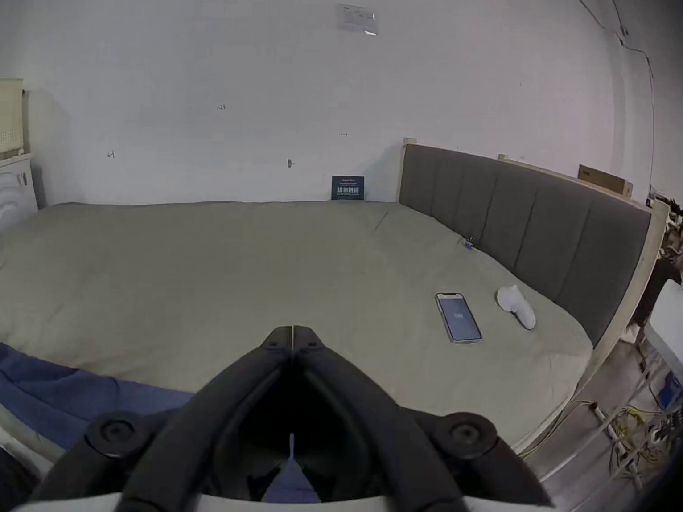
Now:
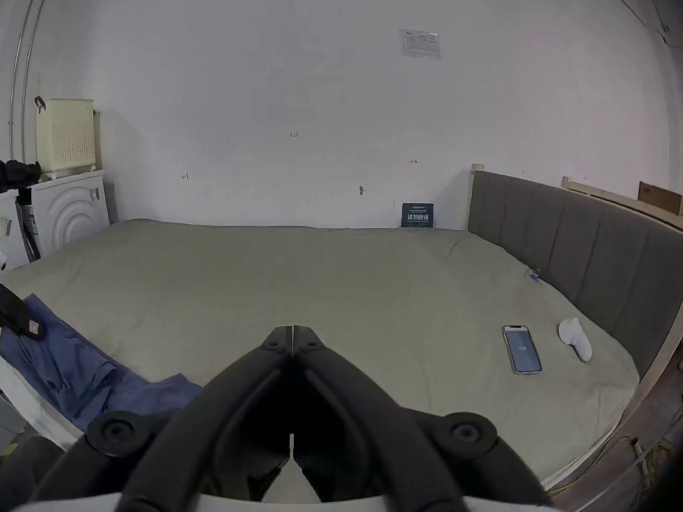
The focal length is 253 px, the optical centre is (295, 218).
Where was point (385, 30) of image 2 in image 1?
[322, 5]
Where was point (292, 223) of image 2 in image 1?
[219, 199]
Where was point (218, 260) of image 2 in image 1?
[141, 238]
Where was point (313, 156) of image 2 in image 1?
[240, 129]
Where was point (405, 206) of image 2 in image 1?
[335, 179]
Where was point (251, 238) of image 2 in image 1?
[176, 215]
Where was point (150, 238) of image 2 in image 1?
[76, 221]
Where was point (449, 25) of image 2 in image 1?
[390, 3]
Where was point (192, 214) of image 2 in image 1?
[119, 194]
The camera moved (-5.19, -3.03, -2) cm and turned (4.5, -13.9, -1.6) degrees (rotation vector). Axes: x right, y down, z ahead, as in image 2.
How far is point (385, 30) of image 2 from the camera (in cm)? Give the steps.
In image 1: (322, 5)
Lens distortion: too large to triangulate
Estimated depth ~ 101.0 cm
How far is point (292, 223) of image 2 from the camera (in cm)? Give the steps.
In image 1: (219, 199)
Lens distortion: small
With the camera's turn undone = (219, 199) rotated by (-4.5, 13.9, 1.6) degrees = (283, 218)
Shift in x = 283 - 292 = -9 px, too small to triangulate
Estimated depth ~ 132.9 cm
